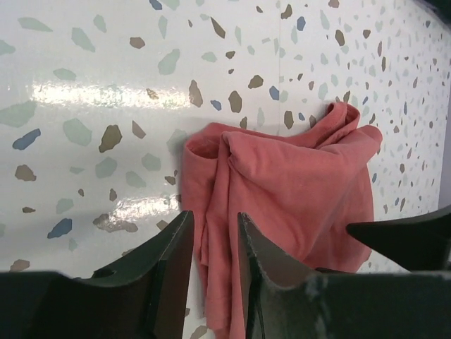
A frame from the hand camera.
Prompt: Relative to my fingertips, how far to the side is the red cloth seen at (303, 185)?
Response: Right: 6.8 centimeters

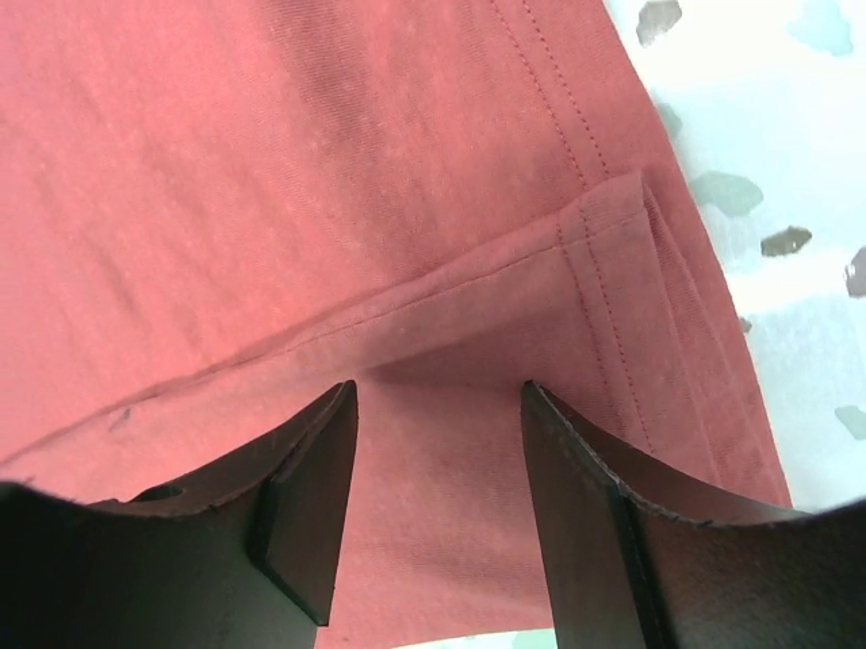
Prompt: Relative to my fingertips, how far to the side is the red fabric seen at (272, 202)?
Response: Left: 5.0 centimeters

